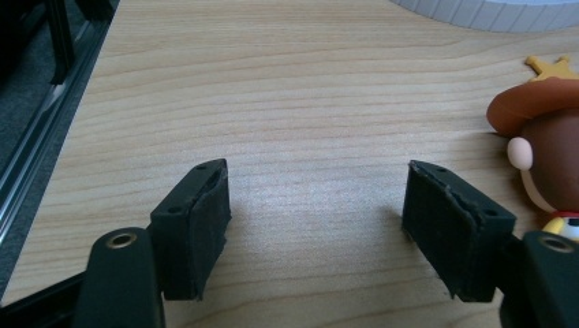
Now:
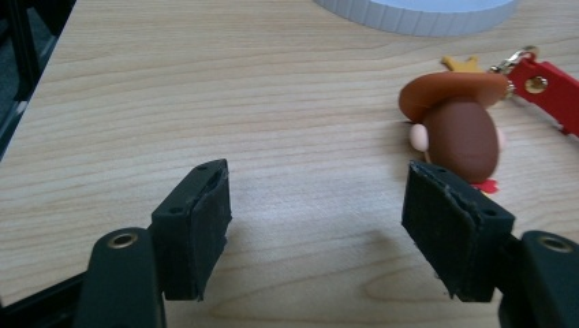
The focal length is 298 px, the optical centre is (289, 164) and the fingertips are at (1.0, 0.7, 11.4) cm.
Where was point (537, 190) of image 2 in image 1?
out of view
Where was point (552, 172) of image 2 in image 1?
out of view
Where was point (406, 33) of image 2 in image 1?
[481, 28]
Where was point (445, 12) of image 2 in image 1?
[532, 5]
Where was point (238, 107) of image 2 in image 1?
[299, 109]
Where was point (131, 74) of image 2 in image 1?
[184, 69]
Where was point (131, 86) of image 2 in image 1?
[184, 83]
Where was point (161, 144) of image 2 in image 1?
[218, 148]
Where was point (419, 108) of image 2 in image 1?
[517, 119]
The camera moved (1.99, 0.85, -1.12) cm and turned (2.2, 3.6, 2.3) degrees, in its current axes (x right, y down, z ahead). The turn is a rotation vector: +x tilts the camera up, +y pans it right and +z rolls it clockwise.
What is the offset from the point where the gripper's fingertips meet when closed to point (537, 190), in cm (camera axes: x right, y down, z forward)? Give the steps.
Match in image 1: out of view, so can't triangulate
Depth by eye ≈ 12.5 cm
Right of the camera = (x - centre x) × depth / focal length = (537 - 289) × 12.5 / 298 = 10.4 cm
Down from the camera = (y - centre y) × depth / focal length = (190 - 164) × 12.5 / 298 = 1.1 cm
From the fingertips = (right, down, depth) - fingertips = (10.4, 1.1, 12.5) - (1.0, 0.7, 11.4) = (9.4, 0.4, 1.1) cm
Between the fingers? no
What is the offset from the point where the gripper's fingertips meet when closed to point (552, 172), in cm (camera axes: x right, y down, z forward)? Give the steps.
Match in image 1: out of view, so can't triangulate
Depth by eye ≈ 13.0 cm
Right of the camera = (x - centre x) × depth / focal length = (552 - 289) × 13.0 / 298 = 11.5 cm
Down from the camera = (y - centre y) × depth / focal length = (172 - 164) × 13.0 / 298 = 0.3 cm
From the fingertips = (right, down, depth) - fingertips = (11.5, 0.3, 13.0) - (1.0, 0.7, 11.4) = (10.5, -0.4, 1.6) cm
Between the fingers? no
